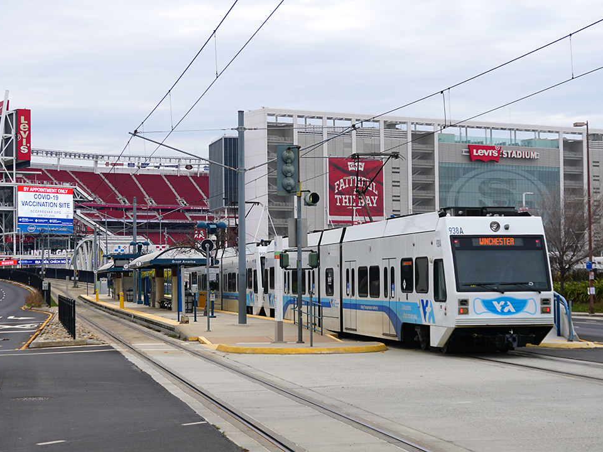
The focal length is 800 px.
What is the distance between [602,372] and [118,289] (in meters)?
55.1

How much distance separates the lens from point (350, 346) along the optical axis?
19.5m

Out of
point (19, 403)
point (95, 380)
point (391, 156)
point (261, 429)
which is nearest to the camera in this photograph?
point (261, 429)

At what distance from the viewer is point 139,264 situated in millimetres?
40873

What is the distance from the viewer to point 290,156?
20.4 meters

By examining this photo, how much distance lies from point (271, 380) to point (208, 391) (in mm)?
1798

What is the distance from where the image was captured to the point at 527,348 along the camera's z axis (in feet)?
66.6

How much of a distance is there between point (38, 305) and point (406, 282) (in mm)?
42673

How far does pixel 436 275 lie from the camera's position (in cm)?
1766

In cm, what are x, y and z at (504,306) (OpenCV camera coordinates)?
(437, 174, 1718)

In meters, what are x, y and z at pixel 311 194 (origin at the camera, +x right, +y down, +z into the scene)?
(0.26, -0.81, 20.33)

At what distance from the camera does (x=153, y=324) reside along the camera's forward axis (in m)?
30.8

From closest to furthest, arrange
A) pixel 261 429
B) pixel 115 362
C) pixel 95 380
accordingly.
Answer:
pixel 261 429, pixel 95 380, pixel 115 362

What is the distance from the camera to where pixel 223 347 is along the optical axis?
793 inches

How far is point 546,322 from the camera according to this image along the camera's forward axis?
17455mm

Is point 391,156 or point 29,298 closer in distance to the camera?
point 391,156

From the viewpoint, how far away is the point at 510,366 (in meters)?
15.9

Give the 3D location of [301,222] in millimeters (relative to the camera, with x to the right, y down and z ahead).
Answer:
(8, -88, 20252)

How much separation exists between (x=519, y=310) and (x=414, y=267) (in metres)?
2.62

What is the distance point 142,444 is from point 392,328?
12.0m

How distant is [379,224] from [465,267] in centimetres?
376

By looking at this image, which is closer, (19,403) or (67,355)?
(19,403)

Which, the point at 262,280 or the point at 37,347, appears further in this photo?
the point at 262,280
